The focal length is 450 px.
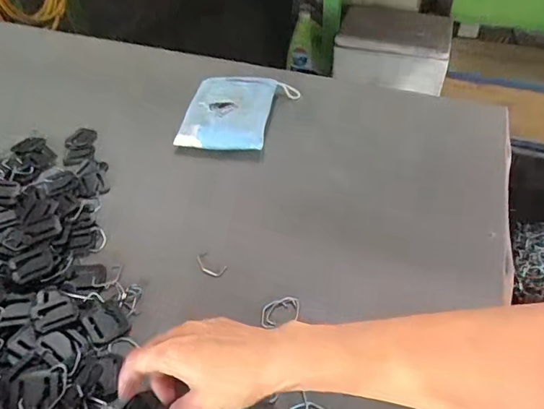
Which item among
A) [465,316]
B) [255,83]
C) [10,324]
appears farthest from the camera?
[255,83]

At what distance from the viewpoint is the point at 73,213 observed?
517 millimetres

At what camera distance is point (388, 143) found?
2.049 feet

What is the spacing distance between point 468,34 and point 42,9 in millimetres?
1760

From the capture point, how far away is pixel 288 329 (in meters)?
0.325

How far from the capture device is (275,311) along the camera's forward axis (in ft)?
1.406

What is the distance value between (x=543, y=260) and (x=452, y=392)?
0.429 metres

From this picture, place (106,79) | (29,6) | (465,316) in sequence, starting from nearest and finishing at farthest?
(465,316) → (106,79) → (29,6)

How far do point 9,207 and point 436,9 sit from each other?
239.9cm

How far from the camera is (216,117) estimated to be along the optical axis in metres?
0.608

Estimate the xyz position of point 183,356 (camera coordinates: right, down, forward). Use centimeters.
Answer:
(-6.2, 10.7, 31.8)

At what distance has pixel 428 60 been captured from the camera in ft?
5.294

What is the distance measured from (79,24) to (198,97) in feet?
5.318

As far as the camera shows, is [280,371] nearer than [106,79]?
Yes

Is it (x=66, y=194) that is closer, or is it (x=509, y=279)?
(x=509, y=279)

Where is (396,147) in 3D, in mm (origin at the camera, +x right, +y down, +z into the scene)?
(173, -80, 626)

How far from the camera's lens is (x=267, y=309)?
1.409ft

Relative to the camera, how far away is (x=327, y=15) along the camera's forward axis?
1.460 m

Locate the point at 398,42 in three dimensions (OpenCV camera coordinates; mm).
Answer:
(437, -559, 1556)

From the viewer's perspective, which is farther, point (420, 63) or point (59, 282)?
point (420, 63)

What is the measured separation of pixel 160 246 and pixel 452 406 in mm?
323

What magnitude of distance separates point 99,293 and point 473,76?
1556 millimetres

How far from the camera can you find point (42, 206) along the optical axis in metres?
0.515
